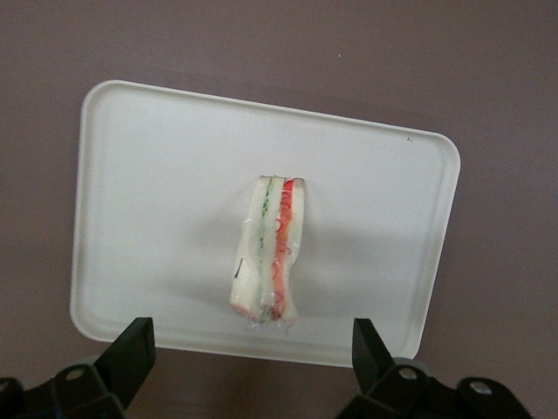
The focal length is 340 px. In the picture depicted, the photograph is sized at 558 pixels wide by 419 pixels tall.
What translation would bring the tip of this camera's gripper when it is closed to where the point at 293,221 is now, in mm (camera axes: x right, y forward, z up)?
(23, 144, 46)

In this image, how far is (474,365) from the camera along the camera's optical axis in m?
0.389

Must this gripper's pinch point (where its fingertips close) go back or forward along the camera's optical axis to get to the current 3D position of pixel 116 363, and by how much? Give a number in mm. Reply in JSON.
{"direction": "back", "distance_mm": 49}

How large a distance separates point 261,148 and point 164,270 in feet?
0.527

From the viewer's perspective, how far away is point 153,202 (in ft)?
1.113

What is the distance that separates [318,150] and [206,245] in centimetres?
15.0

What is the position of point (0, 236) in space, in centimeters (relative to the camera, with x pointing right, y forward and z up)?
(-28.2, 33.7, -2.2)

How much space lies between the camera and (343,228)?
1.159ft

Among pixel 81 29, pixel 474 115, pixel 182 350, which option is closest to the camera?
pixel 81 29

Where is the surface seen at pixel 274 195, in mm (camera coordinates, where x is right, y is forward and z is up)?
(-7, 316, 17)

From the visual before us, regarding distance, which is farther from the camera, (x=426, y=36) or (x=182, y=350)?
(x=182, y=350)

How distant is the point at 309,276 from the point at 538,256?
10.05 inches

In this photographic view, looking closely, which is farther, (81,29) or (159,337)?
(159,337)

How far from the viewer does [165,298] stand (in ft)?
1.167

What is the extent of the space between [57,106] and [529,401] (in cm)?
60.9

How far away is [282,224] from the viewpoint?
0.305 metres

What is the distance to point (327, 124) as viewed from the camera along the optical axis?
0.336m

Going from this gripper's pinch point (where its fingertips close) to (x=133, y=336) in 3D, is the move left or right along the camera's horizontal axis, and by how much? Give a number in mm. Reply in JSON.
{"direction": "left", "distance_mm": 44}

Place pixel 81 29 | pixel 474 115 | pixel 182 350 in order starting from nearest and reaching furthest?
pixel 81 29, pixel 474 115, pixel 182 350

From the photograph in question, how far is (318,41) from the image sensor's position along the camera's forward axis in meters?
0.326

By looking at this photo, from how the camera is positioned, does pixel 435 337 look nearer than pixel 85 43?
No

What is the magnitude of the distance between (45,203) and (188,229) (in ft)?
0.469

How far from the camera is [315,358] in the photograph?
37.6 cm

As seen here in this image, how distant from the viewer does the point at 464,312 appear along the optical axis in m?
0.378

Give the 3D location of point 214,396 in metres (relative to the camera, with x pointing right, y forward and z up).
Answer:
(-0.076, 0.378, -0.205)

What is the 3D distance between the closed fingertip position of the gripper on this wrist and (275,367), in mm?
244

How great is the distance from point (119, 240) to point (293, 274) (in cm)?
18.2
